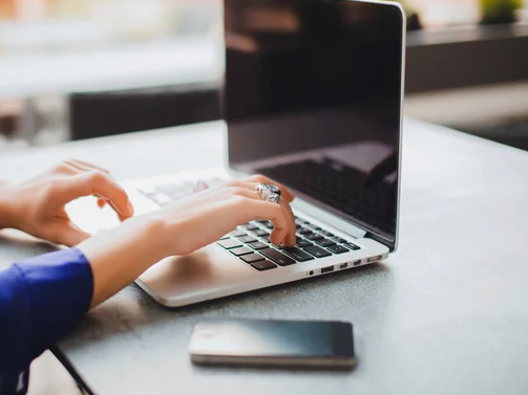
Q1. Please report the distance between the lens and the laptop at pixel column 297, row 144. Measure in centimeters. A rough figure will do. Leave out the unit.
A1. 107

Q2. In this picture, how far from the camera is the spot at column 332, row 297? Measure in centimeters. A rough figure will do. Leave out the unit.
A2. 88

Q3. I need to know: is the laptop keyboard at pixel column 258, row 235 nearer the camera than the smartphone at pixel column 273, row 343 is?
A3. nope

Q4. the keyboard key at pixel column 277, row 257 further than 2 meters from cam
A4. nope

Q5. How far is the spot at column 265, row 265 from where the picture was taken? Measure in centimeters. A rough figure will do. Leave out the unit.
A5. 91

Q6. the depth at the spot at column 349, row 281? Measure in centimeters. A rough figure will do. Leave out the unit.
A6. 91

